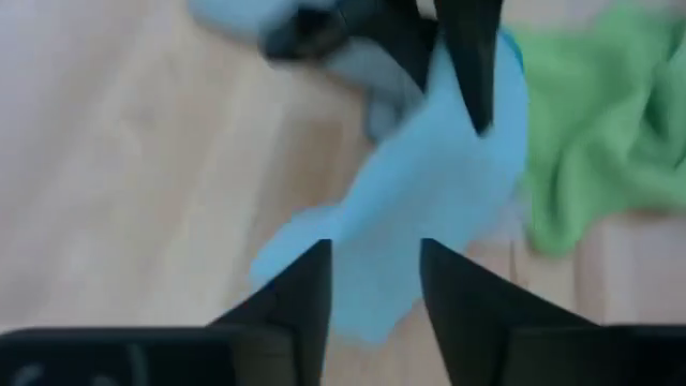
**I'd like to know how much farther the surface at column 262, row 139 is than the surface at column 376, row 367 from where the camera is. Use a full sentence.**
Seen from the camera, the surface at column 262, row 139 lies further off than the surface at column 376, row 367 by about 2.0 in.

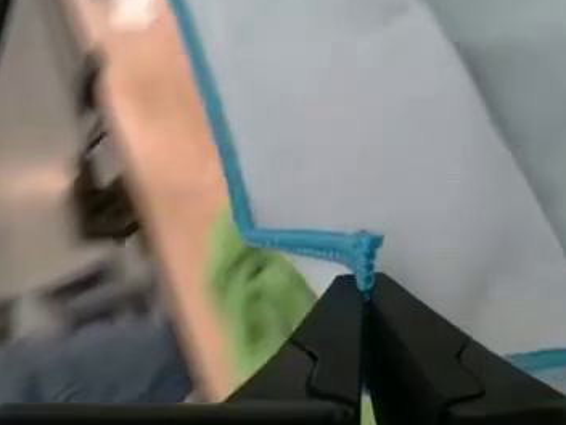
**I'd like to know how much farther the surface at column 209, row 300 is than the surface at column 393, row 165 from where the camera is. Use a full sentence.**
Seen from the camera, the surface at column 209, row 300 lies further off than the surface at column 393, row 165 by about 8.0 in.

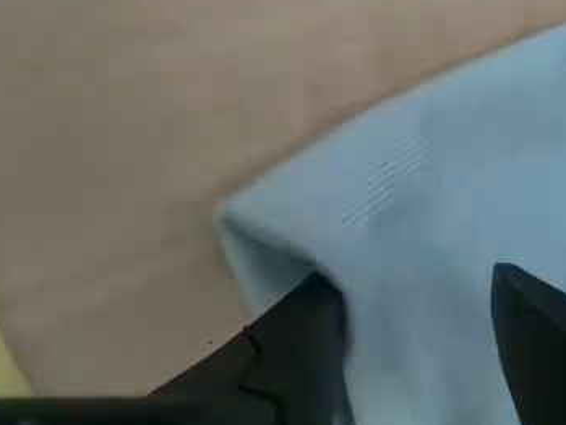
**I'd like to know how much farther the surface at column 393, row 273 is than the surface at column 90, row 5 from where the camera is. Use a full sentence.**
Seen from the camera, the surface at column 393, row 273 lies further off than the surface at column 90, row 5 by about 1.3 in.

